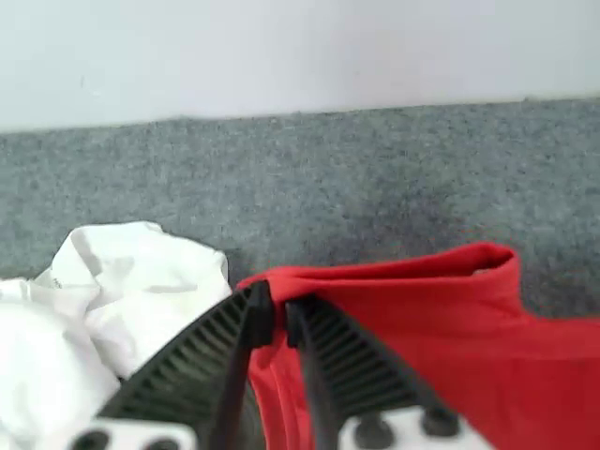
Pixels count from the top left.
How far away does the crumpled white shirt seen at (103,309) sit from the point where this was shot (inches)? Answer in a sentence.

The estimated depth of the crumpled white shirt seen at (103,309) from the camera is 11.9 in.

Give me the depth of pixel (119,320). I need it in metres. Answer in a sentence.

The range from the camera to pixel (119,320) is 0.296 m.

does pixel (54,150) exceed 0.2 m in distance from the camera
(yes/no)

Yes.

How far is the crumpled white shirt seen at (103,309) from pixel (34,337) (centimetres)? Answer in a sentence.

Pixel (34,337) lies at a distance from the crumpled white shirt seen at (103,309) of about 5.1 cm.

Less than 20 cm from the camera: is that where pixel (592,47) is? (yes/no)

No.

